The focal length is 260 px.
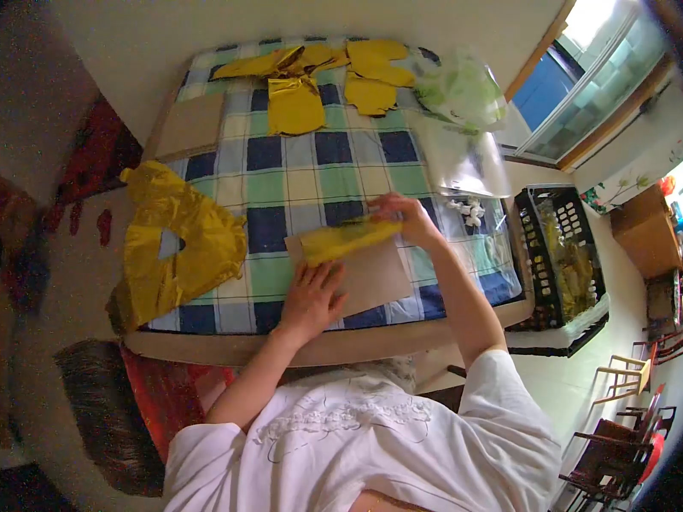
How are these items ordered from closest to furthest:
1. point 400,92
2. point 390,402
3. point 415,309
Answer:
point 390,402, point 415,309, point 400,92

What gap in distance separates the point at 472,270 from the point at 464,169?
0.233m

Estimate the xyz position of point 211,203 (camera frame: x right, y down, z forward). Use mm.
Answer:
(-254, -104, 463)

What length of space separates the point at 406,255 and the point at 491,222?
0.812 feet

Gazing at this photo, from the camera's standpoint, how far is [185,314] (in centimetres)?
40.0

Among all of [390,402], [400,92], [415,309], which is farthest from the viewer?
[400,92]

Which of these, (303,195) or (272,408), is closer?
(272,408)

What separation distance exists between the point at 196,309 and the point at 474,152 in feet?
2.311

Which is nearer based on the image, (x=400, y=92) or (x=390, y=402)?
(x=390, y=402)

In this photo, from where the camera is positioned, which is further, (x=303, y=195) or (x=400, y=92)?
(x=400, y=92)

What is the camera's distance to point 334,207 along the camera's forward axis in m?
0.489

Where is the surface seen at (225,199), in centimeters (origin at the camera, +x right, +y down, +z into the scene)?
(-22.4, -11.0, 46.8)

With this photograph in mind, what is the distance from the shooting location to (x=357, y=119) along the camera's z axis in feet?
1.842

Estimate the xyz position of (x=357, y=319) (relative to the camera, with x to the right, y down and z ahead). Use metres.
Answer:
(0.029, 0.110, 0.447)

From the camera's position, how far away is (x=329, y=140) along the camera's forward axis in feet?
1.750

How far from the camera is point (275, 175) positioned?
19.36 inches

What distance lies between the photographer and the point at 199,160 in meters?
0.484

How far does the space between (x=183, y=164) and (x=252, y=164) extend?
16.9 centimetres

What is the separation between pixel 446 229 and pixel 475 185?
5.60 inches

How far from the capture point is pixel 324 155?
518 mm

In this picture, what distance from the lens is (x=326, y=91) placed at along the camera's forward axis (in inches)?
22.30

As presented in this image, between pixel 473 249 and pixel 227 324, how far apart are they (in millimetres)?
499

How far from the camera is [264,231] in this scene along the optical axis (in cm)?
46.0
